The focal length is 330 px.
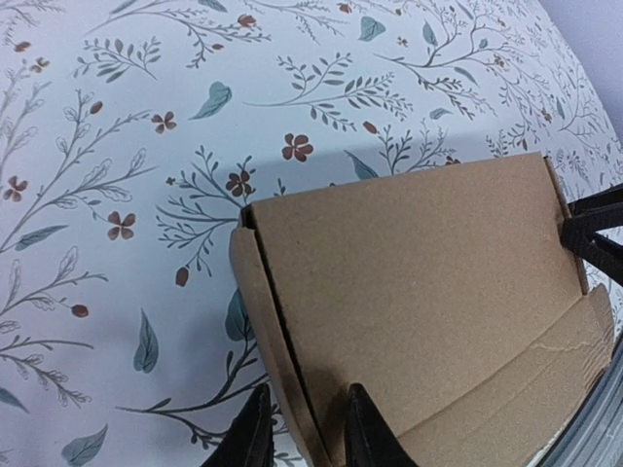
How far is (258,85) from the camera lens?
16.7 centimetres

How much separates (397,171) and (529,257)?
8.6cm

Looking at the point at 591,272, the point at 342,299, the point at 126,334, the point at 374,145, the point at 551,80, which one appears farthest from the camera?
the point at 551,80

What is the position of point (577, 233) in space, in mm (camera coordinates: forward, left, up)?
(141, -148, -3)

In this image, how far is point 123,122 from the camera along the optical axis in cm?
14.0

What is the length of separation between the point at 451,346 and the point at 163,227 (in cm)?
12.7

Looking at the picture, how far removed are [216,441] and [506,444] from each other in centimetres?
12.4

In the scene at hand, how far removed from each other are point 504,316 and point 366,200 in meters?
0.079

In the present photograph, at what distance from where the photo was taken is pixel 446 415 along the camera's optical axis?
10.1cm

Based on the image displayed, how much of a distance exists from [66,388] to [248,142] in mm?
145

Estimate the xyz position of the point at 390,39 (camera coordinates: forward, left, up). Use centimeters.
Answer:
(21.1, -6.0, 13.8)

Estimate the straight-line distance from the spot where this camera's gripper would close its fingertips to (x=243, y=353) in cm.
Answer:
5.1

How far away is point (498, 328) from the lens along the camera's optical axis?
0.118 meters

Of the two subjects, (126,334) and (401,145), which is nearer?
(126,334)

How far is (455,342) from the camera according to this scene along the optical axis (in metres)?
0.109

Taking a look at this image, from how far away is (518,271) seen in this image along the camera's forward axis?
12.9cm

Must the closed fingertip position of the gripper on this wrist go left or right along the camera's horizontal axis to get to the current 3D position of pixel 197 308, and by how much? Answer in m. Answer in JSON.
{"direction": "left", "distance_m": 0.048}

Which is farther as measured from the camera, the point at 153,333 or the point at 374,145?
the point at 374,145

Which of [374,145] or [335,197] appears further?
[374,145]

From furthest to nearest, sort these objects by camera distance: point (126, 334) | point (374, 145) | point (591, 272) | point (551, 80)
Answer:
point (551, 80)
point (591, 272)
point (374, 145)
point (126, 334)

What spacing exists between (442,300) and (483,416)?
0.053 metres

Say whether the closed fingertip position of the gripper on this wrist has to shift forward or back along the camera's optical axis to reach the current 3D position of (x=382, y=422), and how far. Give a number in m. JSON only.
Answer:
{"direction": "back", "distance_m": 0.023}

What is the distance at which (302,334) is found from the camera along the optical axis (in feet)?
0.310

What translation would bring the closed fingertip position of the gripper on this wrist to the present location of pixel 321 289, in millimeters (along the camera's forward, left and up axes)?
(7, -4, 34)

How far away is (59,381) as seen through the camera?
10.6 centimetres

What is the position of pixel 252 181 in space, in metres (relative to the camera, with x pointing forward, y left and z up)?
(0.154, 0.026, 0.022)

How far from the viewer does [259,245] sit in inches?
3.88
